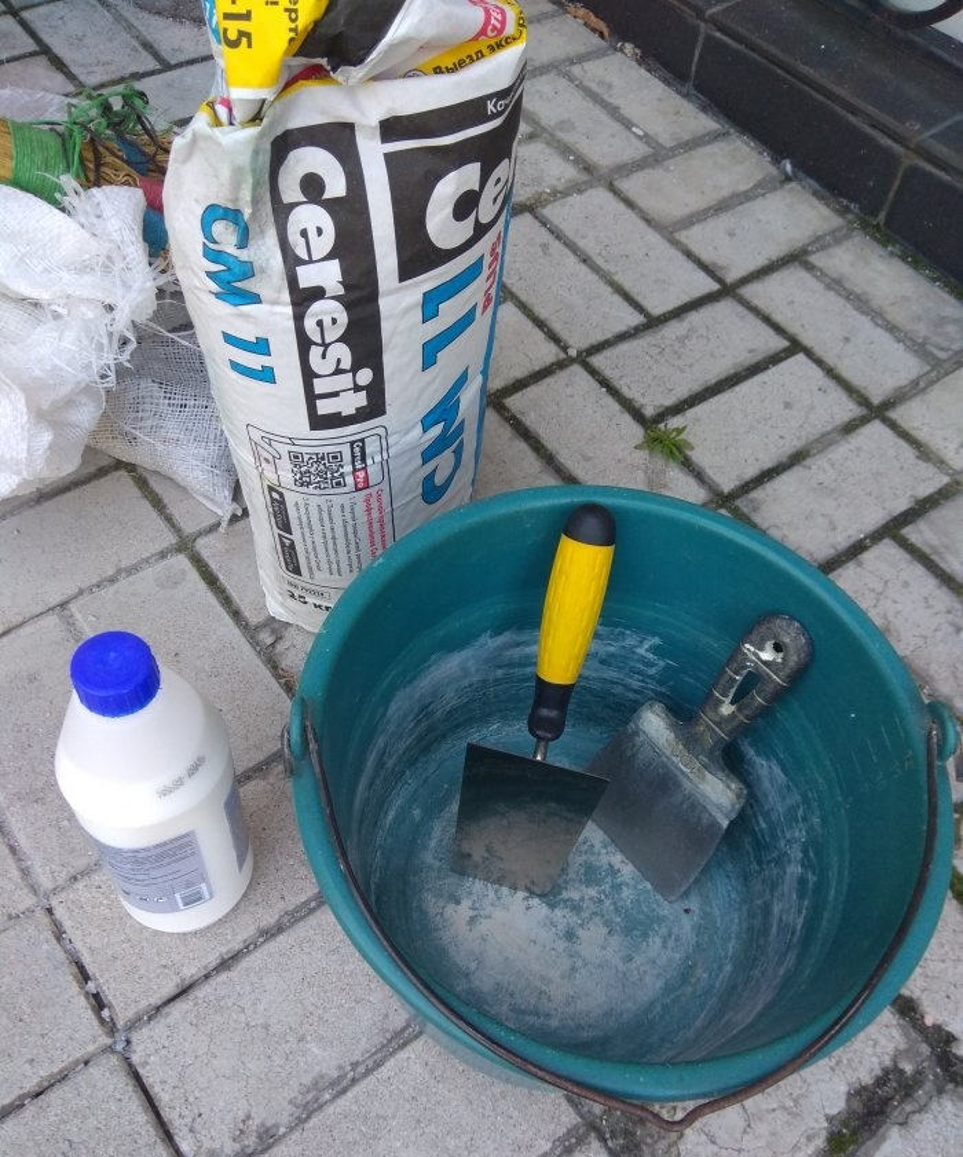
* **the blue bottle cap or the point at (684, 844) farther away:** The point at (684, 844).
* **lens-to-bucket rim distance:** 29.2 inches.
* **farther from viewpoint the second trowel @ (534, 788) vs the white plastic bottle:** The second trowel.
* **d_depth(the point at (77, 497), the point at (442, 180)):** 14.2 inches.
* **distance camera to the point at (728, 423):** 51.3 inches.
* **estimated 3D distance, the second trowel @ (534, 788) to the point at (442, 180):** 14.5 inches.
